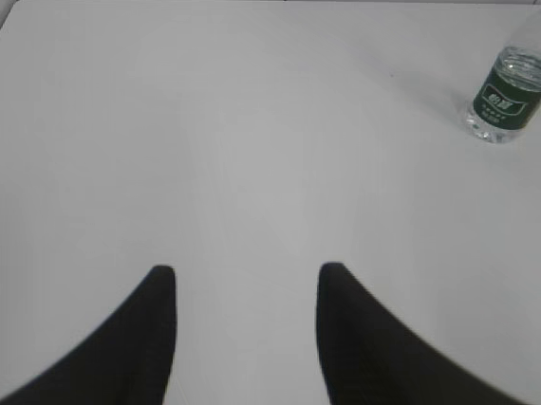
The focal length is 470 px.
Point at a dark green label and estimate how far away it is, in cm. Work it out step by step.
Position in the image: (501, 103)
Edges: (495, 125), (514, 86)
Apparent size = sqrt((514 - 495)^2 + (125 - 86)^2) = 43 px
True size: about 4.4 cm
Depth = focal length * true size / apparent size = 470 * 4.4 / 43 = 48.1 cm
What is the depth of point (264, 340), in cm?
36.7
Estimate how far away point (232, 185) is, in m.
0.468
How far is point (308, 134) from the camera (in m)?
0.523
